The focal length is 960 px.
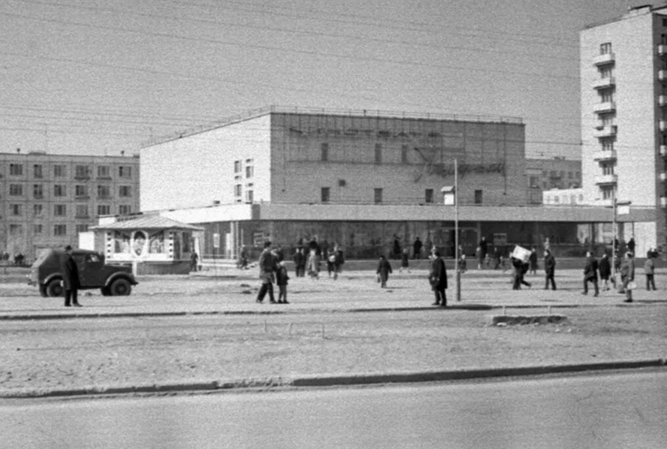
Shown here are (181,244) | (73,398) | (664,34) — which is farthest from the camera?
(181,244)

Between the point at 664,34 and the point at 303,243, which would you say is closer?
the point at 664,34

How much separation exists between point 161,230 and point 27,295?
20957 mm

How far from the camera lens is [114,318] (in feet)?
76.0

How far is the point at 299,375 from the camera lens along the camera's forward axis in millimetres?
12693

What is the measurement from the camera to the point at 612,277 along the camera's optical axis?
3811cm

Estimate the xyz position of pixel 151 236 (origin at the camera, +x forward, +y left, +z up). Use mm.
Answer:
(53439, 10203, -700)

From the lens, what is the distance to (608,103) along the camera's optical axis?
45035 mm

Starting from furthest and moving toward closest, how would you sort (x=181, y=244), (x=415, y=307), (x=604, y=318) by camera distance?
(x=181, y=244), (x=415, y=307), (x=604, y=318)

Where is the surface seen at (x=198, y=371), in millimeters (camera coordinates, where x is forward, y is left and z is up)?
(13159, 1865, -2028)

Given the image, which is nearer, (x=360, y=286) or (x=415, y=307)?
(x=415, y=307)

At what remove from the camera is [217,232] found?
7371 cm

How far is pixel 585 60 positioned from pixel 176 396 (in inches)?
1612

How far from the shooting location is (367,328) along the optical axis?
19.8m

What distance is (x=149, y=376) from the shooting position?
12.7 meters

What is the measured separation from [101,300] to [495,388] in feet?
64.6

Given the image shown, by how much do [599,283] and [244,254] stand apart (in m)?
26.9

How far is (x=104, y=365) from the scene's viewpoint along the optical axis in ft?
44.8

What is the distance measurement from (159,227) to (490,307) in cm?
2907

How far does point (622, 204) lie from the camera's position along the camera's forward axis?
1217 inches

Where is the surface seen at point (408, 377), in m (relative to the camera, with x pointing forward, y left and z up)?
(12.92, -1.01, -2.06)

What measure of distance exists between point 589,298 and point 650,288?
6.69 metres

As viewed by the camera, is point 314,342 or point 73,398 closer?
point 73,398
